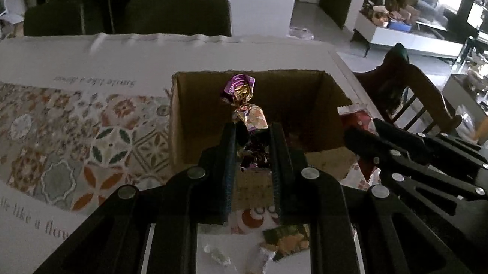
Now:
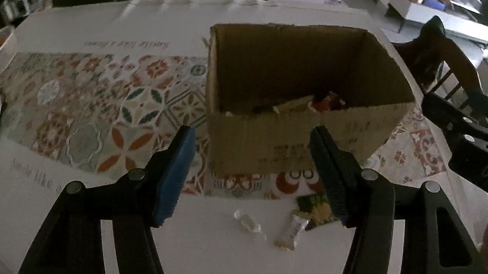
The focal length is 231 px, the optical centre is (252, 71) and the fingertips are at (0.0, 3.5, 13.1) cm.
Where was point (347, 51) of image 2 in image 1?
[305, 93]
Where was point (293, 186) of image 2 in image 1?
[258, 221]
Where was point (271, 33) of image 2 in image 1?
[230, 79]
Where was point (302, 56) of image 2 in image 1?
[261, 100]
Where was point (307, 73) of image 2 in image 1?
[267, 114]
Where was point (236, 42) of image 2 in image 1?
[197, 87]
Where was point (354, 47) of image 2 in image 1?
[312, 90]
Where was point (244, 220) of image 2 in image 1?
[214, 254]
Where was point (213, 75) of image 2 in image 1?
[175, 120]
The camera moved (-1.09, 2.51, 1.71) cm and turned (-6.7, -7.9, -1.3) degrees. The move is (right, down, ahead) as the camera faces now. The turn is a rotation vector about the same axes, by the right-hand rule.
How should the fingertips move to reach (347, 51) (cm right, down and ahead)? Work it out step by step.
Match in image 1: (305, 93)
Lens distortion: too large to triangulate
Depth by eye ~ 33.2 cm
Right of the camera ~ 14.5 cm
Down from the camera ~ -3.1 cm
Offset = (right, down, depth) - fingertips = (14.5, -3.1, 33.2) - (0.0, 3.5, 13.1) = (14.5, -6.6, 20.1) cm
Between the fingers? no
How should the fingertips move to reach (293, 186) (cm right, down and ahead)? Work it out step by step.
Match in image 1: (258, 221)
Lens distortion: too large to triangulate
Depth by eye ~ 28.6 cm
Right of the camera ~ 5.6 cm
Down from the camera ~ 15.9 cm
Offset = (right, down, depth) - fingertips = (5.6, 15.9, 28.6) - (0.0, 3.5, 13.1) = (5.6, 12.4, 15.5) cm
Between the fingers? no
